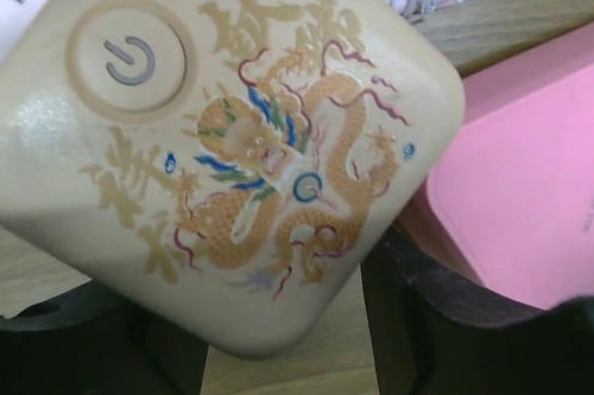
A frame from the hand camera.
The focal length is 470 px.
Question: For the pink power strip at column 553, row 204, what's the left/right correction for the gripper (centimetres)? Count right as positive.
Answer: +7.4

